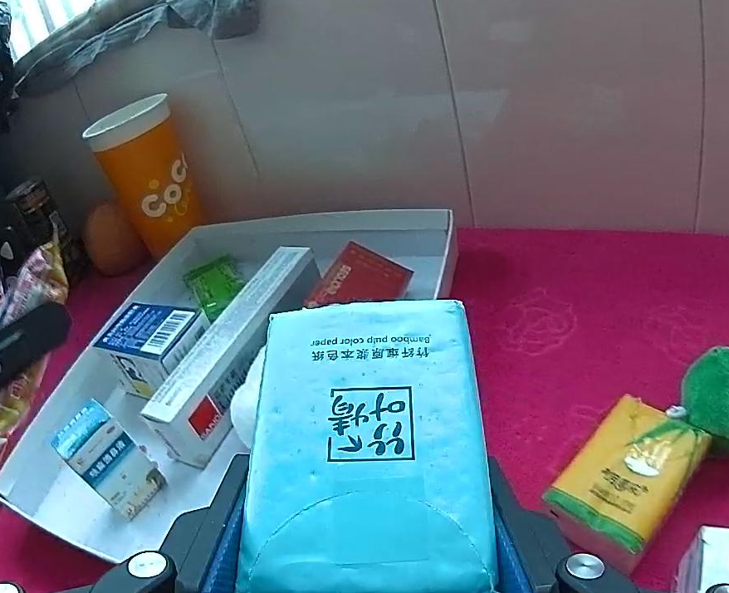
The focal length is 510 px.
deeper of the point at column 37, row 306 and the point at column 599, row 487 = point at column 599, row 487
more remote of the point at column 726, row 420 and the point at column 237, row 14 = point at column 237, row 14
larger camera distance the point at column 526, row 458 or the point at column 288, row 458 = point at column 526, row 458
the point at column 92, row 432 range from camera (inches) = 9.2
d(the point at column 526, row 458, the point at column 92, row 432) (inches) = 9.0
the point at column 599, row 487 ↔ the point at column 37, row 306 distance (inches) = 9.5
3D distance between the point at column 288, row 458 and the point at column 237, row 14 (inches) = 14.9
